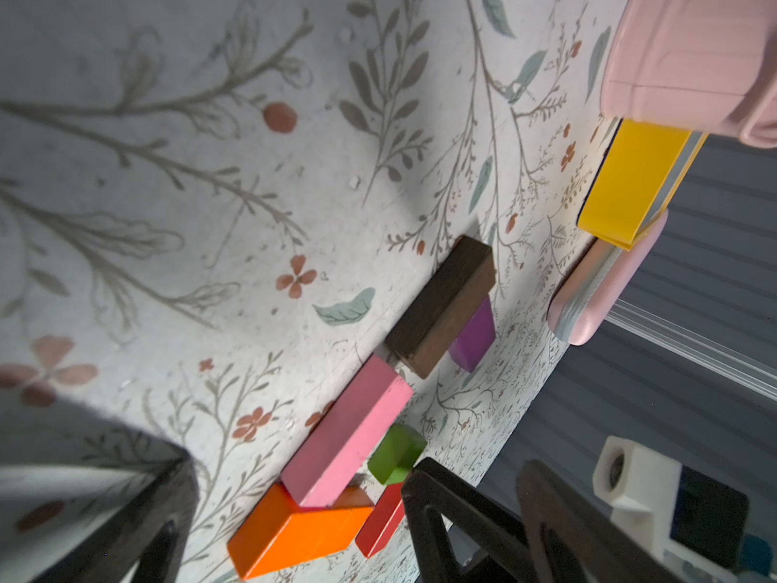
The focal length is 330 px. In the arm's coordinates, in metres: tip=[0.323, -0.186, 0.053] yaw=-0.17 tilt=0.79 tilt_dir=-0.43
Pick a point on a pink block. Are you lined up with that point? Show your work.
Pink block: at (348, 429)
Spot straight below the gripper: (289, 398)
Gap right in the picture ~ 0.016 m
Gap up in the picture ~ -0.022 m
Picture right, in the arm's axes = (cos(yaw), sin(yaw)) = (cos(-0.17), sin(-0.17)) = (0.986, -0.169)
Picture up, in the arm's axes = (-sin(yaw), cos(yaw)) = (0.169, 0.986)
Move = gap right * picture right + gap up * picture up = 0.016 * (0.986, -0.169) + (-0.022) * (0.169, 0.986) = (0.012, -0.024) m
Target = tip + move = (0.323, -0.186) + (0.012, -0.024) = (0.335, -0.210) m
Length of the move = sqrt(0.012**2 + (-0.024)**2) = 0.027 m
Lined up (within 0.02 m)? 0.027 >= 0.02, so no
